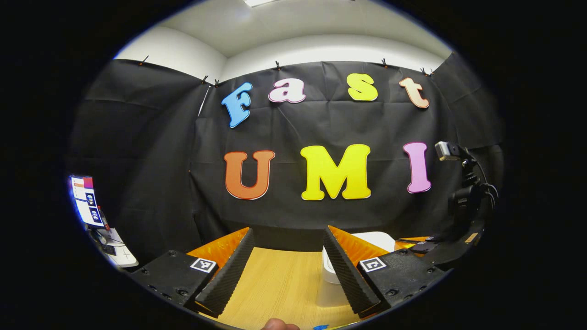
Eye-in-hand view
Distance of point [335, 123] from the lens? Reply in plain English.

The distance between the lens and point [335, 123] is 76.3 centimeters.

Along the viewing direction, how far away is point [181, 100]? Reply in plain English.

The picture puts point [181, 100] at a depth of 77.5 centimeters.

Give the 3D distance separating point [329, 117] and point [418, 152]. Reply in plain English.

Measured point to point, point [329, 117] and point [418, 152] are 55.0 centimeters apart.

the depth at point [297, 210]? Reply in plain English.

The camera is separated from point [297, 210] by 75.7 centimeters.

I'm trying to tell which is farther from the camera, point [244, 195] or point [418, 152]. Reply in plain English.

Of point [244, 195] and point [418, 152], the more remote from the camera is point [244, 195].

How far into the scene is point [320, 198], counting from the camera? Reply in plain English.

The picture puts point [320, 198] at a depth of 73.6 centimeters.

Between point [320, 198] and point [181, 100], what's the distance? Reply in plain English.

The actual distance between point [320, 198] and point [181, 100] is close to 127.0 centimeters.

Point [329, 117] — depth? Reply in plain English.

The distance between the lens and point [329, 117] is 77.1 centimeters.

